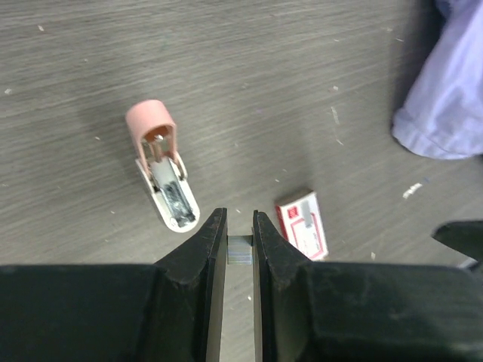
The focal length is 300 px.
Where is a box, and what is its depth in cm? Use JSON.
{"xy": [297, 211], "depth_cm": 26.6}
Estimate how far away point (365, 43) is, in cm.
28.1
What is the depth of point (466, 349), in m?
0.029
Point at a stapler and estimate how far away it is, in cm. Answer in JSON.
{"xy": [161, 169], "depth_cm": 20.0}
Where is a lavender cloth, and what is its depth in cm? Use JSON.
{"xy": [438, 122], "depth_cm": 29.0}
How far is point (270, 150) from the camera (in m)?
0.257
